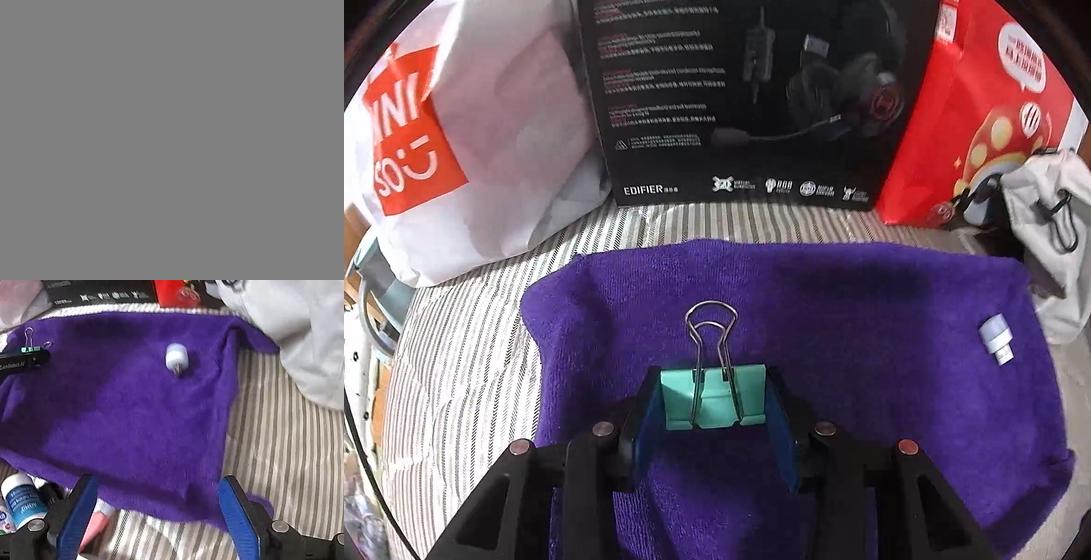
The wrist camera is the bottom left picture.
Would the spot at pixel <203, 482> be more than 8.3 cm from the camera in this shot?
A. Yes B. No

A.

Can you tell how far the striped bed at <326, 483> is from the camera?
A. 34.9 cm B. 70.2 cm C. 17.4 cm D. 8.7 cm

C.

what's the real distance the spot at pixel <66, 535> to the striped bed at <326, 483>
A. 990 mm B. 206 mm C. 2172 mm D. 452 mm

B.

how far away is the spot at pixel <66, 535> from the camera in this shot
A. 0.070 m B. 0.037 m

A.

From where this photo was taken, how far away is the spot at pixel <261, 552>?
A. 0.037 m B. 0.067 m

B.

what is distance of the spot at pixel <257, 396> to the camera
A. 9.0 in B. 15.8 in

A.

